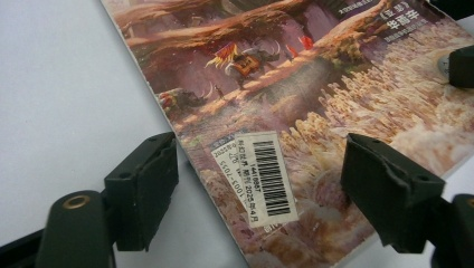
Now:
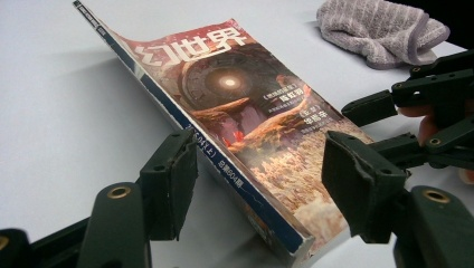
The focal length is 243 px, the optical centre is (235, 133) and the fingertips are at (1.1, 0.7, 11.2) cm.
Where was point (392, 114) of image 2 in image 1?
out of view
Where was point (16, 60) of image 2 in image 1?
out of view
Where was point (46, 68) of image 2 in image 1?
out of view
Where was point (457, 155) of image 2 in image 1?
out of view
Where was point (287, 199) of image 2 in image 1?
[381, 123]
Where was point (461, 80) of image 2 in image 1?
out of view
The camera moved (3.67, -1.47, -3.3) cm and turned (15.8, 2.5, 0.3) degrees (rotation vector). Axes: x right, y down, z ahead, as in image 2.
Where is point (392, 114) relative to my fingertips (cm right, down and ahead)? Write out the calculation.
In image 1: out of view, so can't triangulate
Depth ~ 20.4 cm
Right of the camera = (x - centre x) * depth / focal length = (392 - 235) * 20.4 / 243 = 13.2 cm
Down from the camera = (y - centre y) * depth / focal length = (114 - 133) * 20.4 / 243 = -1.6 cm
From the fingertips = (right, down, depth) - fingertips = (13.2, -1.6, 20.4) - (1.1, 0.7, 11.2) = (12.1, -2.3, 9.2) cm
If I closed now, would that point be between the fingertips? no
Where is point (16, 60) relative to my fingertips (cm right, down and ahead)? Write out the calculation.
In image 1: out of view, so can't triangulate
Depth ~ 22.6 cm
Right of the camera ~ -20.7 cm
Down from the camera ~ -6.9 cm
From the fingertips = (right, down, depth) - fingertips = (-20.7, -6.9, 22.6) - (1.1, 0.7, 11.2) = (-21.8, -7.6, 11.4) cm
If I closed now, would that point be between the fingertips? no
